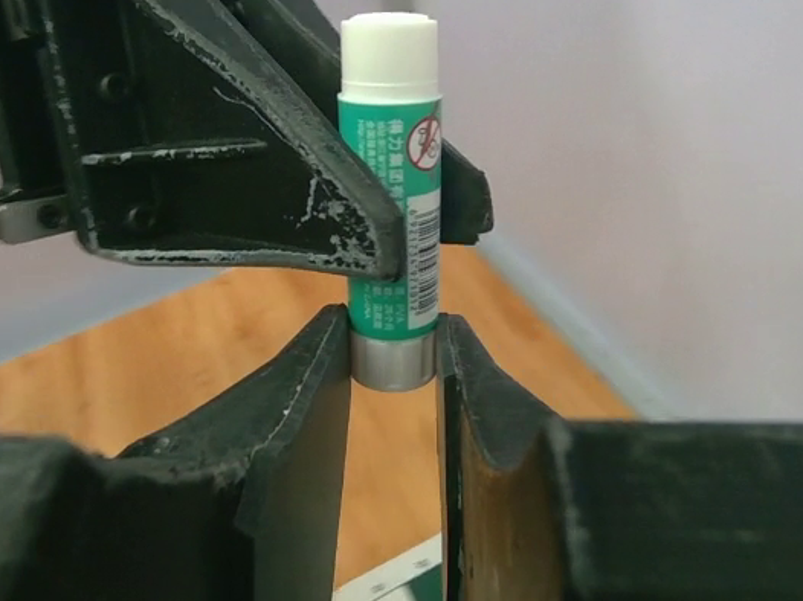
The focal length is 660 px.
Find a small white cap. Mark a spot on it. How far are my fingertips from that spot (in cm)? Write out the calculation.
Where the fingertips would meet: at (394, 322), depth ~ 14.9 cm
Small white cap: at (388, 40), depth ~ 11.4 cm
Ahead = object depth - fingertip depth = 11.4 - 14.9 = -3.5 cm
Right of the fingertips ~ 0.0 cm
Down from the fingertips ~ -5.3 cm
Straight-line distance = sqrt(ahead**2 + right**2 + down**2) = sqrt((-3.5)**2 + 0.0**2 + (-5.3)**2) = 6.4 cm
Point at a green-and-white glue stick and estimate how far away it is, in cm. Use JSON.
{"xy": [388, 101], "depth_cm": 11.6}
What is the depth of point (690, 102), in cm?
44.8
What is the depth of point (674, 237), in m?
0.51
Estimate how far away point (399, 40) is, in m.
0.11
